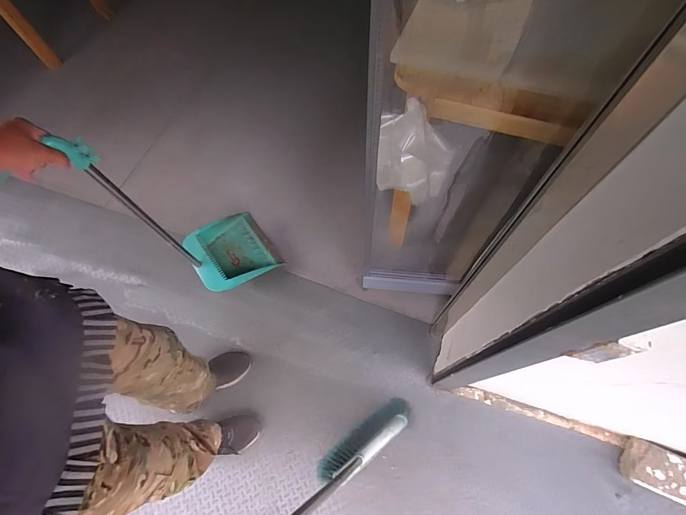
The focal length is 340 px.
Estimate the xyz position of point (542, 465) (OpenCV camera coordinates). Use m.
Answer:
(0.608, 0.633, 1.032)

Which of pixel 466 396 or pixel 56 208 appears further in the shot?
pixel 56 208

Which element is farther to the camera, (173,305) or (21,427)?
(173,305)

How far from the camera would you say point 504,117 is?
661 millimetres

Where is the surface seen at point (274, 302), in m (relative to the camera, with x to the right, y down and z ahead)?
(-0.251, 0.167, 1.249)

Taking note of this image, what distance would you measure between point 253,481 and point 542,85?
1.30 meters

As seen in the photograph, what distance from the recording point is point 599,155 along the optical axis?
37.6cm

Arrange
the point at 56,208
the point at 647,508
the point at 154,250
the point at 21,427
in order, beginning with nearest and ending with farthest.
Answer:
the point at 21,427 < the point at 647,508 < the point at 154,250 < the point at 56,208

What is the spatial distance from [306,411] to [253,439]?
0.18 meters

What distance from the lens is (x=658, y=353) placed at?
3.551 feet

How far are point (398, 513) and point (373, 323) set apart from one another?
572mm

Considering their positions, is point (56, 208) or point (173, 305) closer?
point (173, 305)

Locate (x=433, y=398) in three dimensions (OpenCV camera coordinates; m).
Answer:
(0.299, 0.466, 1.120)

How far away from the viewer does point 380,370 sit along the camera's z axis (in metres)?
1.16

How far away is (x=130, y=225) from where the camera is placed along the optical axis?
4.739ft

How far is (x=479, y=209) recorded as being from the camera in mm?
1064

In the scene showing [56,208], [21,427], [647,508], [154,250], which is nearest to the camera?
[21,427]

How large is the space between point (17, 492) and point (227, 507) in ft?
2.64

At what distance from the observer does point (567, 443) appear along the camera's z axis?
1055 mm

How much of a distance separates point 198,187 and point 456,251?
1487mm

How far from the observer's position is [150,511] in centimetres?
106.4

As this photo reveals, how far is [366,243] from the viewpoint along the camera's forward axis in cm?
130.5

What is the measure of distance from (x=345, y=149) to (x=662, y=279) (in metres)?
1.52
